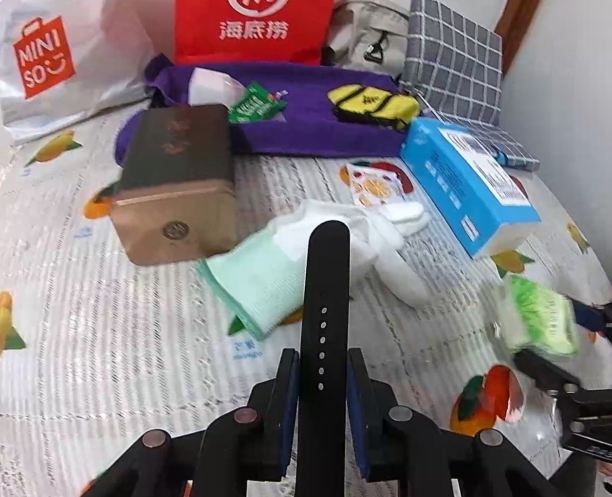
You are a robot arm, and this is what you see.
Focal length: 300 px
Query: Find how much deeper the purple tray seen at (316,134) is than the brown box seen at (177,187) in this image. Measure in cm. Reply in plain English.
Result: 12.1 centimetres more distance.
Query: How far apart are point (180,255) and the green packet seen at (255,107) in real space, point to point? Measure in cm. Reply in plain English.
Result: It's about 21.3 centimetres.
Query: How far does the blue box seen at (467,187) lie from the point of view of this shot? Measure in cm. Reply in plain English.
Result: 24.3 centimetres, roughly.
Query: Using depth, how far is the brown box seen at (177,187) from the blue box seen at (467,187)? Measure in cm. Reply in plain English.
Result: About 23.6 centimetres, straight-line.
Query: Please identify which of the green packet seen at (255,107) and the black watch strap seen at (324,314) is nearest the camera. Reply in plain English.
Result: It's the black watch strap.
Query: How much distance separates the camera from the green cuff seen at (277,265)? Measure in cm. Reply in plain English.
Result: Depth: 19.8 centimetres.
Query: Estimate the distance between the camera and the fruit-print tablecloth seen at (82,358). Measure in cm. Reply in plain English.
Result: Maybe 14.3 centimetres.
